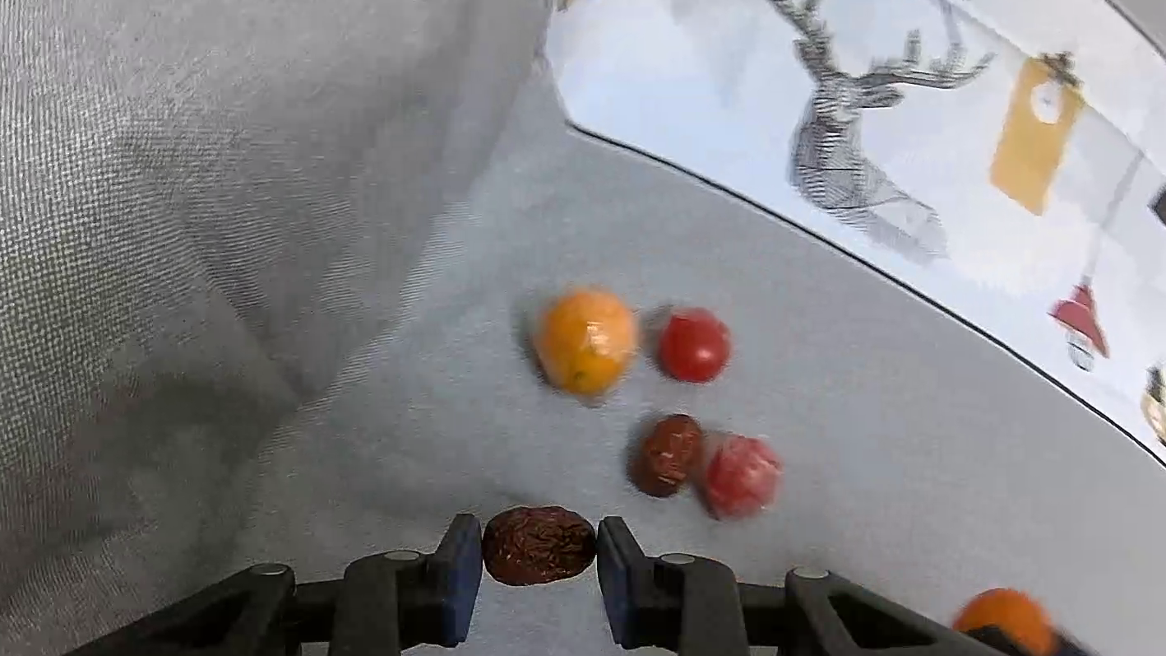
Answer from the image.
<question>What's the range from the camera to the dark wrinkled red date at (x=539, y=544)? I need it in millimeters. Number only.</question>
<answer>140</answer>
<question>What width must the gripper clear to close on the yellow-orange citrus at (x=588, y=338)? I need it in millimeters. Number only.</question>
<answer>38</answer>
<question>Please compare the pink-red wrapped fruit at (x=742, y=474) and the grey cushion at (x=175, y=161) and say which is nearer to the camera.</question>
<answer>grey cushion</answer>
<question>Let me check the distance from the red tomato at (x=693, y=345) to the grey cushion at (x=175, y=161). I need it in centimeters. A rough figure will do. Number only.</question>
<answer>19</answer>
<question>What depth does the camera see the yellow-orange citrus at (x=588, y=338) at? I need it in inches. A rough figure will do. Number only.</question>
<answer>9</answer>
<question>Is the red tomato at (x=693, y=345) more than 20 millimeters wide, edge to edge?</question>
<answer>Yes.</answer>
